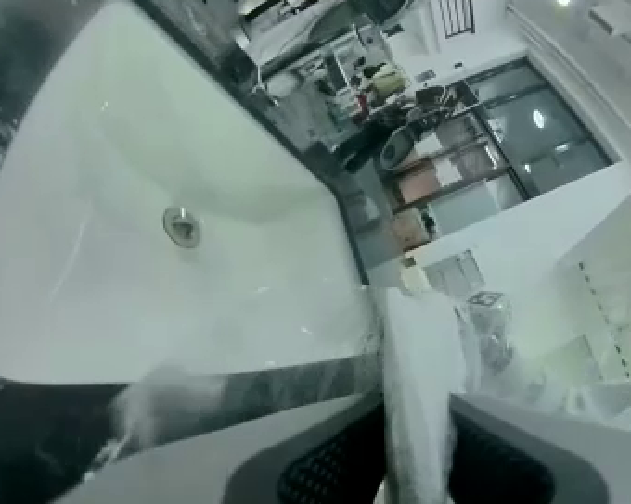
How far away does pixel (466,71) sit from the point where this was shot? approximately 15.5 feet
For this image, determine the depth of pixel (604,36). approximately 7.8 feet
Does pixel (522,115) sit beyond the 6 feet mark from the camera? yes
